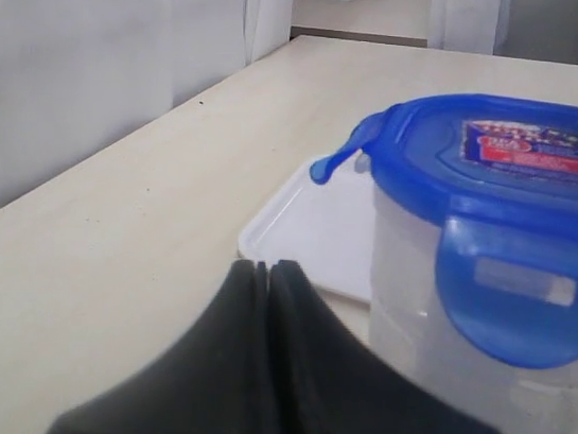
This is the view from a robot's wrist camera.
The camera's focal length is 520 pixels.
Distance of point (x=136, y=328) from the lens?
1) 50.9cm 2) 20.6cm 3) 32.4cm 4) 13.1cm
3
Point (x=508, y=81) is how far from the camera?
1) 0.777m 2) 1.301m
1
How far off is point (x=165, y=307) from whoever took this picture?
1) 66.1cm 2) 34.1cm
2
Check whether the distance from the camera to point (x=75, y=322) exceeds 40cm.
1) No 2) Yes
1
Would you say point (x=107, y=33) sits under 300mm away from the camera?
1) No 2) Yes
1
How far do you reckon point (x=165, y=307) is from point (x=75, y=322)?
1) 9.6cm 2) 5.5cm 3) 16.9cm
2
